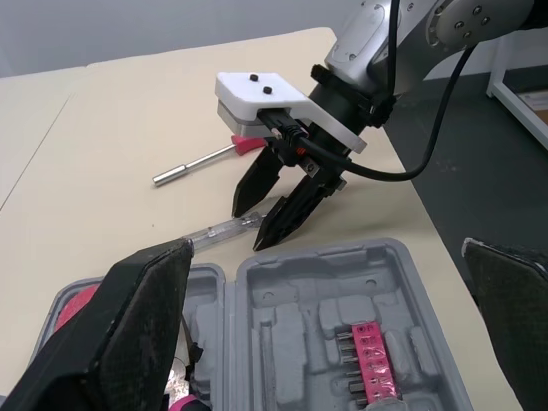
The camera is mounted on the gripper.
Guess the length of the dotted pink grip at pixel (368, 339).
approximately 42 mm
